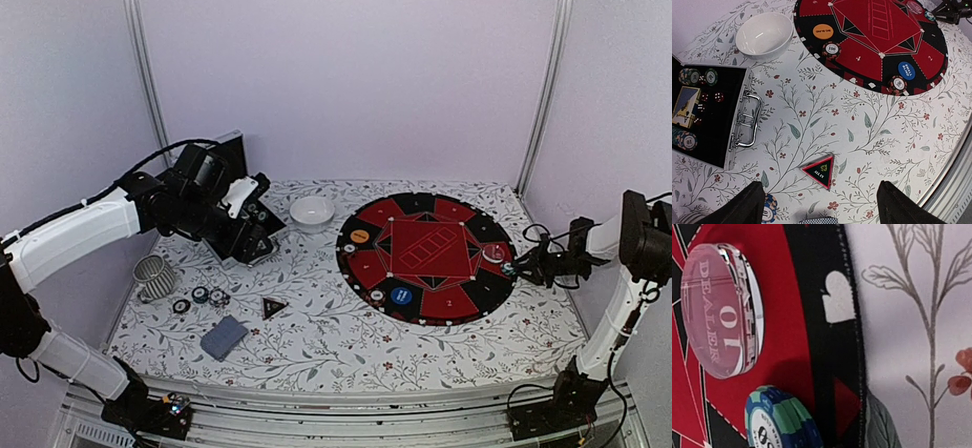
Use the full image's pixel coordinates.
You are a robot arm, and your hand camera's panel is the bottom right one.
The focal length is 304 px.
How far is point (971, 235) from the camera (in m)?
0.056
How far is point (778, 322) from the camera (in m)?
0.107
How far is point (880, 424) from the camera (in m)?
0.081
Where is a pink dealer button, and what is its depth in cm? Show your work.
Location: (719, 309)
Opposite edges: (722, 243), (722, 379)
Apparent size = 379 - 243 = 136 px
Real size: about 5.8 cm
Depth = focal length * real size / apparent size = 304 * 5.8 / 136 = 13.0 cm
